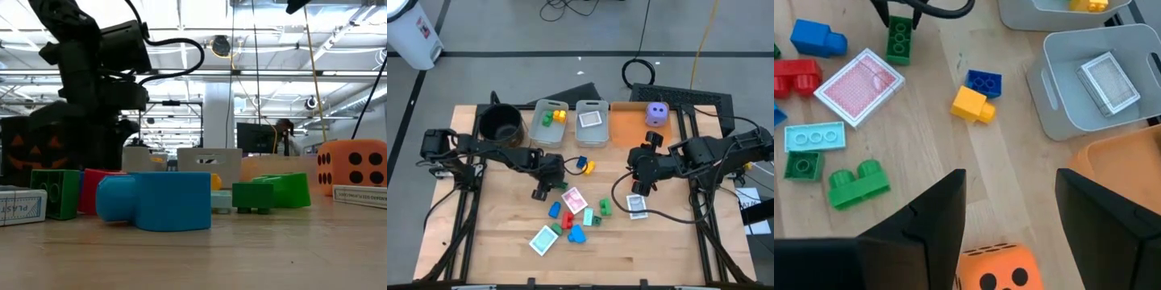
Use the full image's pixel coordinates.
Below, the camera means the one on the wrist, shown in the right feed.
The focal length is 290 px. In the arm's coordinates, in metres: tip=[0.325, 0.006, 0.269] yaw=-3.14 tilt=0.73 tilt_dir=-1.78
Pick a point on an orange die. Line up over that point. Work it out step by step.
Orange die: pixel (994, 275)
Going straight down, the gripper lands at: (950, 218)
Offset right in the image ≈ 0.039 m
Offset up in the image ≈ -0.056 m
Image right, in the arm's axes = (cos(yaw), sin(yaw)) = (cos(-3.14), sin(-3.14)) = (-1.000, -0.002)
Image up, in the arm's axes = (-sin(yaw), cos(yaw)) = (0.002, -1.000)
Move = offset right × image right + offset up × image up = 0.039 × (-1.000, -0.002) + (-0.056) × (0.002, -1.000) = (-0.039, 0.056) m
Target = tip + move = (0.325, 0.006) + (-0.039, 0.056) = (0.286, 0.062) m
Length of the move = √((-0.039)² + 0.056²) = 0.068 m
Already lined up (within 0.02 m)? 0.068 ≥ 0.02, so no
